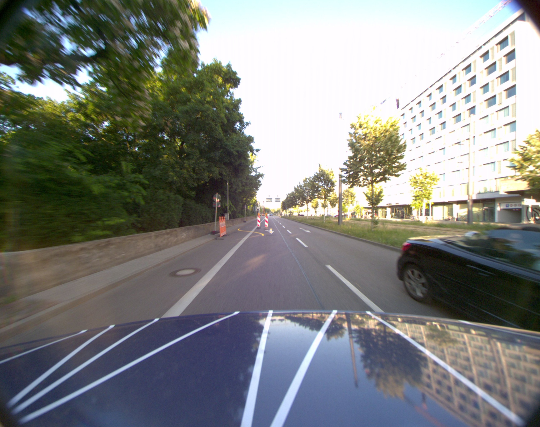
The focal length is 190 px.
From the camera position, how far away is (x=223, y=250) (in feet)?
28.5

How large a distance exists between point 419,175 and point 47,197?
28136mm

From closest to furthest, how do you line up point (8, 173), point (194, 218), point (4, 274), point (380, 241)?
point (4, 274), point (8, 173), point (380, 241), point (194, 218)

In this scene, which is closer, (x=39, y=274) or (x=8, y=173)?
(x=39, y=274)

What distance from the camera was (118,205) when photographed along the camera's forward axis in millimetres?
6731

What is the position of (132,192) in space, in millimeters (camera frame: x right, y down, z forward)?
(-5853, -981, 8020)

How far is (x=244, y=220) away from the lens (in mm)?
32534

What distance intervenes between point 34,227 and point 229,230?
13.5m

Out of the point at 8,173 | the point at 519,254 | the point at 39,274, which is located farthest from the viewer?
the point at 8,173

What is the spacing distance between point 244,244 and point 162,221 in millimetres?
4542

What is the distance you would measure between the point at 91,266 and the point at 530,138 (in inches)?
899

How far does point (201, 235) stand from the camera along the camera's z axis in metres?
12.1

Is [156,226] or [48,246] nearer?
[48,246]

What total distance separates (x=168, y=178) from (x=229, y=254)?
19.9 feet

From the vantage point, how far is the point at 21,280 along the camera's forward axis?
3.33m

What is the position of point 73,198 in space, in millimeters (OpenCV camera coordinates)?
(-5287, -454, 5084)

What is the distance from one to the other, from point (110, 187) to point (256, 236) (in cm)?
871

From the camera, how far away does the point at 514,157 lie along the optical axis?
1260cm

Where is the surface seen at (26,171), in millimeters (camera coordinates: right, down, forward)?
(-5953, -1070, 4610)

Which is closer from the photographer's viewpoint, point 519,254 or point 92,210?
point 519,254

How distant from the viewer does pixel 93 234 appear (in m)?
5.61

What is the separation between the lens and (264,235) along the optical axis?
1422 centimetres

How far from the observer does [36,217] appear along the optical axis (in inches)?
176
